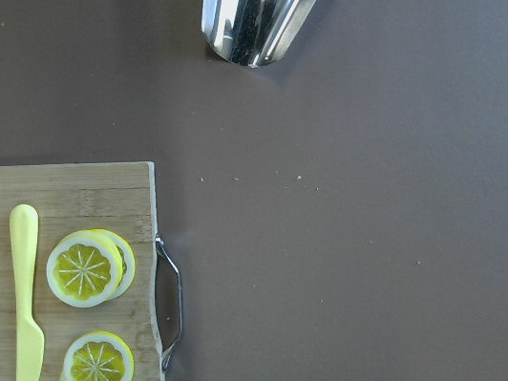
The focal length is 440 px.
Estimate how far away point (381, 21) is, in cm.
35.8
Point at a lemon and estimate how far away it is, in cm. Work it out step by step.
Position in the image: (98, 362)
Endpoints: (63, 364), (133, 364)
Size in pixels = 133 - 63 = 70 px
Real size: about 5.7 cm
Depth = focal length * real size / size in pixels = 440 * 5.7 / 70 = 35.8 cm
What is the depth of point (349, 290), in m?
0.374
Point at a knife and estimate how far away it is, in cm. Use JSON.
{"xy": [24, 216], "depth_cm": 35.4}
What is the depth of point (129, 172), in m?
0.359
